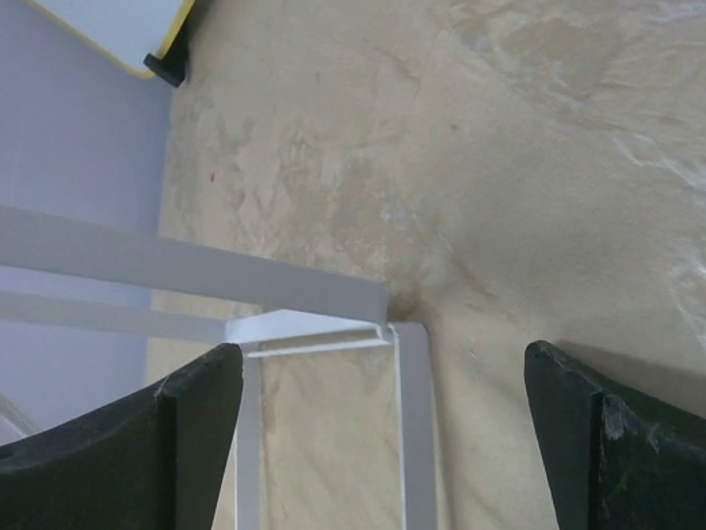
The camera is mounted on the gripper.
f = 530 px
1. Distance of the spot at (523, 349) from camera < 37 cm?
Yes.
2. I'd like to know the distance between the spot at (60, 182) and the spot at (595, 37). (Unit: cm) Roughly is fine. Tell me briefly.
Somewhere around 51 cm.
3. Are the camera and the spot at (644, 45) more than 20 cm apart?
No.
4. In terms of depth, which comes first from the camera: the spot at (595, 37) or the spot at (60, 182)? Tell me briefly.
The spot at (595, 37) is the nearer one.
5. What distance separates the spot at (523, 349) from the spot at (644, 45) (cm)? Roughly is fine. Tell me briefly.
Roughly 8 cm.
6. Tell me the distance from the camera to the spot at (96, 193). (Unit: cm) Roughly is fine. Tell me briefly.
Roughly 54 cm from the viewpoint.
